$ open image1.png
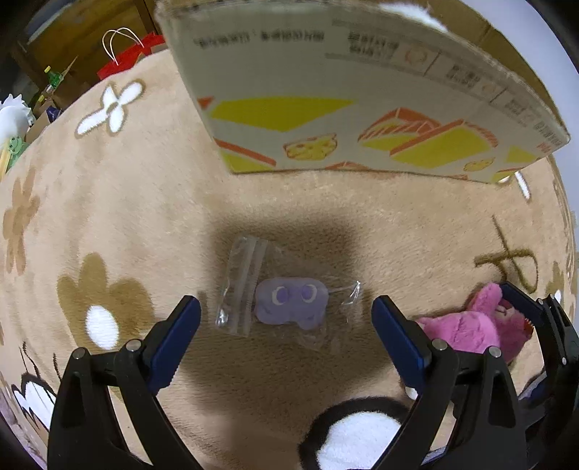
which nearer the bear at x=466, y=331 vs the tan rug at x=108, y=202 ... The bear
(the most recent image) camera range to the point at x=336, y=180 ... 13.7 cm
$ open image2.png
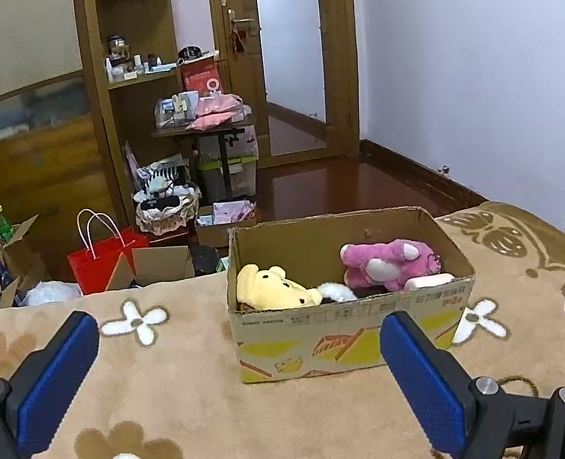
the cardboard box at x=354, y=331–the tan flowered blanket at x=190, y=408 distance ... 18.1 cm
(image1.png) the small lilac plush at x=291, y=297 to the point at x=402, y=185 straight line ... 10.7 cm
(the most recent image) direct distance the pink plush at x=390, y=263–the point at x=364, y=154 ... 207.7 cm
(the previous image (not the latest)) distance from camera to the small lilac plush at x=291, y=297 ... 11.5 cm
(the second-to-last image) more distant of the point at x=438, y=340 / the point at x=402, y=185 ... The point at x=402, y=185
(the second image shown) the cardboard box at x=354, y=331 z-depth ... 30.1 cm
